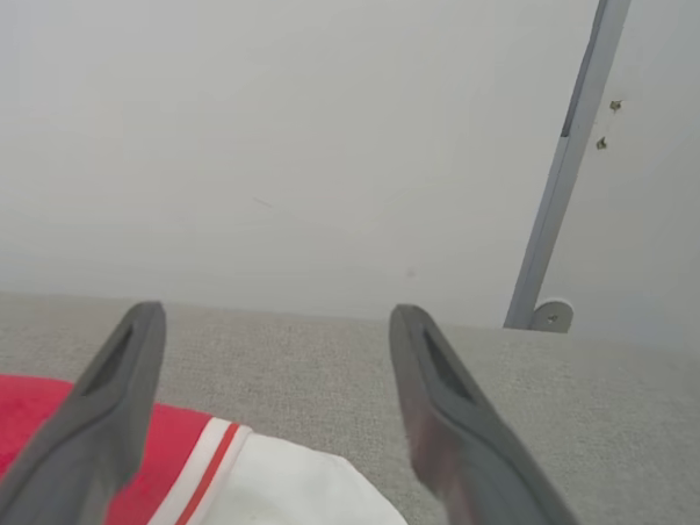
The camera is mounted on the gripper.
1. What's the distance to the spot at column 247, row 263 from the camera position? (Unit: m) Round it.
0.54 m
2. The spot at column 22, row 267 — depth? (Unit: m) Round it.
0.52 m
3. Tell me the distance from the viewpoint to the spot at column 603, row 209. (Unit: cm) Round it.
61 cm
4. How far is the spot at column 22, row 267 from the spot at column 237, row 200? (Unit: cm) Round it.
22 cm
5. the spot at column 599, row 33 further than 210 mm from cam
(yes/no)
yes
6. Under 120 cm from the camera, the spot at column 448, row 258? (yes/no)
yes
